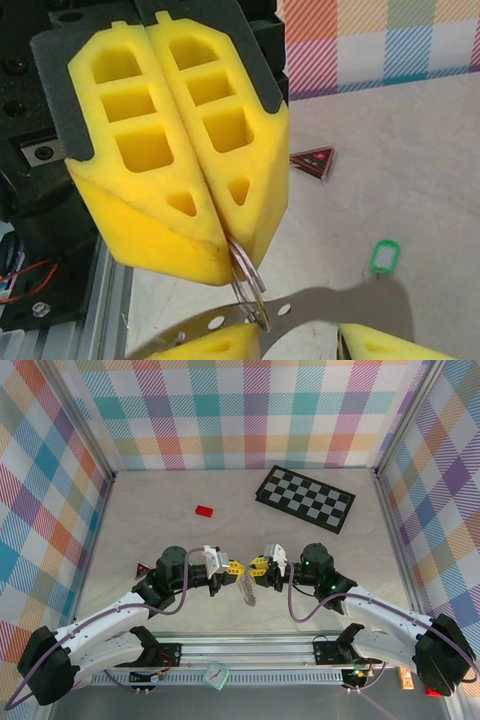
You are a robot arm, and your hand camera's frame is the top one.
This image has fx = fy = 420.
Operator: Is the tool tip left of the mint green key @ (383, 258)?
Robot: Yes.
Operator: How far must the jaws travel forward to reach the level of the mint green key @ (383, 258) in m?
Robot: 0.253 m.
